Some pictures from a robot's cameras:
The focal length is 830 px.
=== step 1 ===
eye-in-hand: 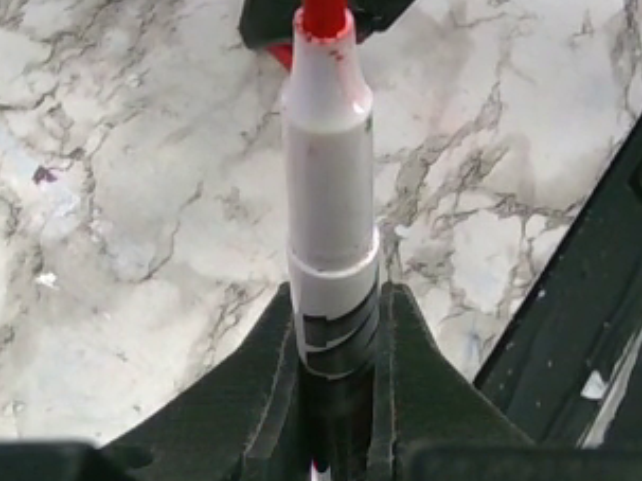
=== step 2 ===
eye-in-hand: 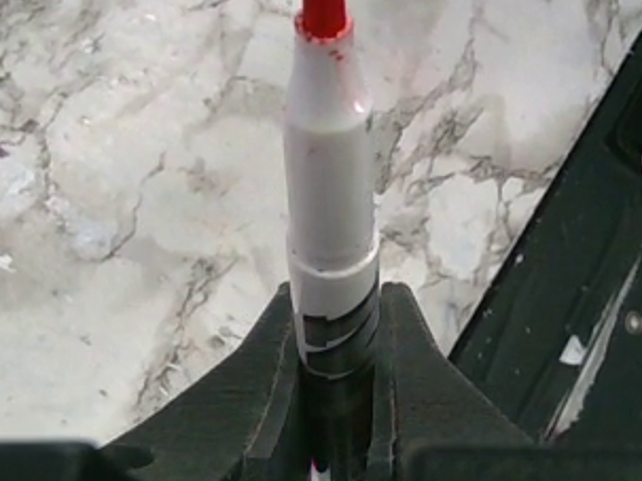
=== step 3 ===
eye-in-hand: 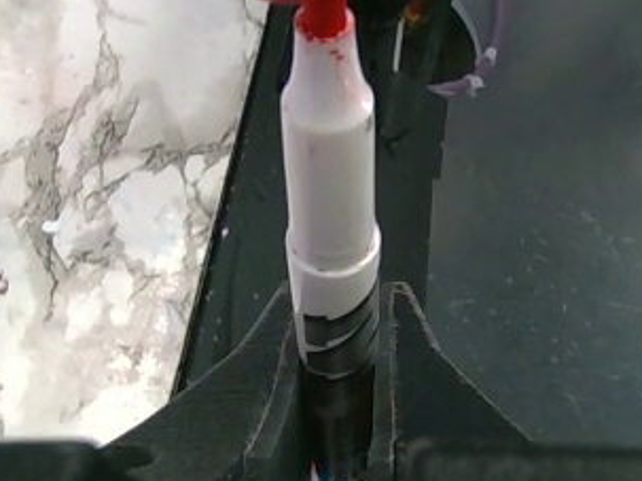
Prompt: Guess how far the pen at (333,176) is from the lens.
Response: Roughly 82 mm from the viewpoint.

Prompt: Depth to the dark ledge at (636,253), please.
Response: About 573 mm.

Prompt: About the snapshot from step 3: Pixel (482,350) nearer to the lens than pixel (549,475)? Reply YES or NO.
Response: NO.

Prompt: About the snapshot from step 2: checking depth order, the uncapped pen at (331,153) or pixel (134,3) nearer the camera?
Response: That would be the uncapped pen at (331,153).

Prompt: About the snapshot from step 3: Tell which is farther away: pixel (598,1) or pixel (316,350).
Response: Farther: pixel (598,1)

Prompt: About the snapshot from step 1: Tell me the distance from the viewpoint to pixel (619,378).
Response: 431 mm from the camera.

